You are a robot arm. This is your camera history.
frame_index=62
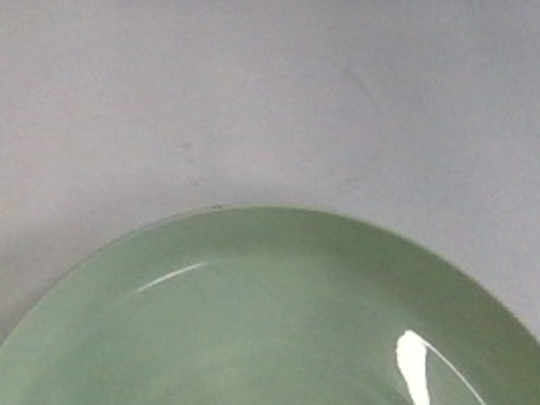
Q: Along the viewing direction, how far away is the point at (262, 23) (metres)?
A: 0.299
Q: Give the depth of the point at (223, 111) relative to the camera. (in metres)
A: 0.277
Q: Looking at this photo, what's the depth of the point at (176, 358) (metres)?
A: 0.229
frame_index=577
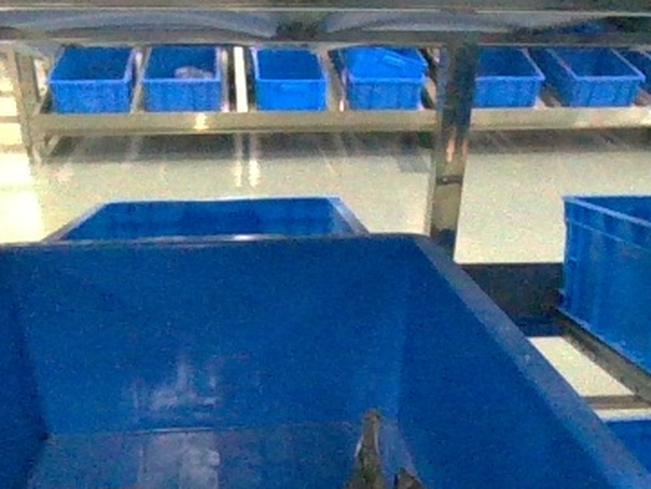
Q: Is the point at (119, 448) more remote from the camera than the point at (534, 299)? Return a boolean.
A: false
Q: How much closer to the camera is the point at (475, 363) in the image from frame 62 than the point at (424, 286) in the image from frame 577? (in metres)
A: 0.297
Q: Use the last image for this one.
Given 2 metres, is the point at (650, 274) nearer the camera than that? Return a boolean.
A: true
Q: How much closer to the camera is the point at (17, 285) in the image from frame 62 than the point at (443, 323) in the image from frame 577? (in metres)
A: 0.272
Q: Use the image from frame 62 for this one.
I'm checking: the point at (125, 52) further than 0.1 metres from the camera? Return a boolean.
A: true
